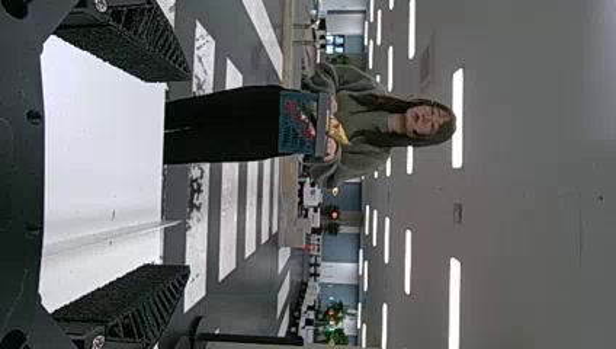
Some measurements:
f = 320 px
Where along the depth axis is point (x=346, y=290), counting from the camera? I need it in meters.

13.76

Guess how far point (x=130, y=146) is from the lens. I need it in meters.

0.55

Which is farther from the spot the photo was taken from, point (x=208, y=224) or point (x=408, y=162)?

point (x=408, y=162)

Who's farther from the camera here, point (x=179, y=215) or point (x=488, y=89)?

point (x=488, y=89)

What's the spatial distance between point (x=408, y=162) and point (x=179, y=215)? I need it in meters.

5.27

